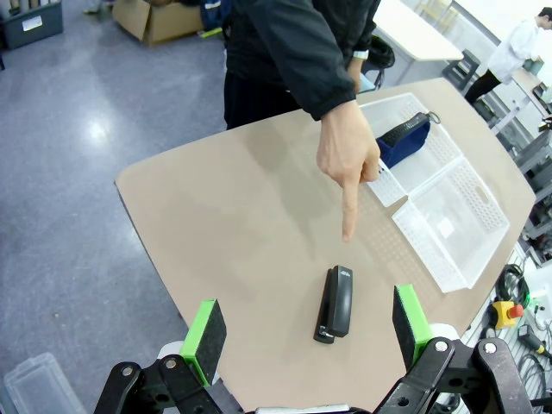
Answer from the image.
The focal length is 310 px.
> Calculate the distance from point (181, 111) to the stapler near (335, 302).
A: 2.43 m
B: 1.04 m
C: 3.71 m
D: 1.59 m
D: 1.59 m
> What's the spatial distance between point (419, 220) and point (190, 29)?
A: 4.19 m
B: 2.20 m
B: 2.20 m
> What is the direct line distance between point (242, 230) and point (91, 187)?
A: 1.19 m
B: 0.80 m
A: 1.19 m
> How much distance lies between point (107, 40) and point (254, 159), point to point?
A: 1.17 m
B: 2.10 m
B: 2.10 m
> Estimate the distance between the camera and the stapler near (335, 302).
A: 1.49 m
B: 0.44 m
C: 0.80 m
B: 0.44 m
